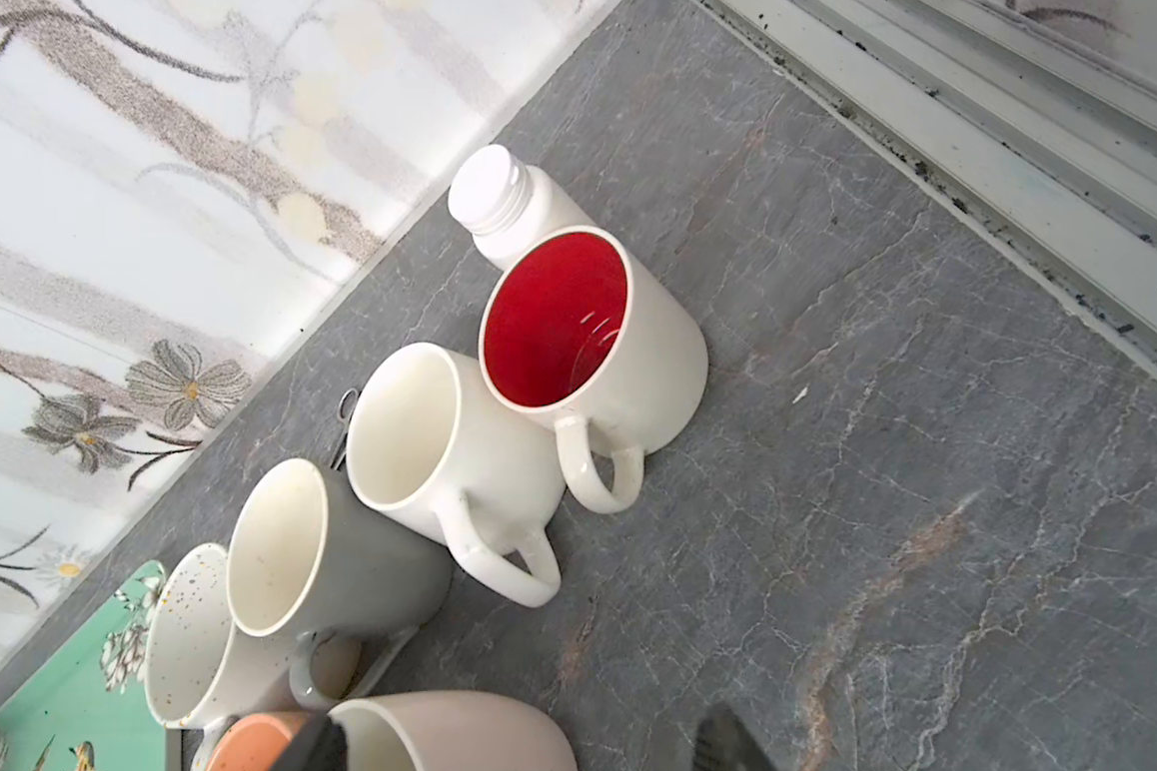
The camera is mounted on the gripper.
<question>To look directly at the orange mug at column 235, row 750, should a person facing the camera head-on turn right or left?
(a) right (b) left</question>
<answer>a</answer>
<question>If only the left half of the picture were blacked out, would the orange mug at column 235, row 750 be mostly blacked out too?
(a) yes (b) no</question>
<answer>a</answer>
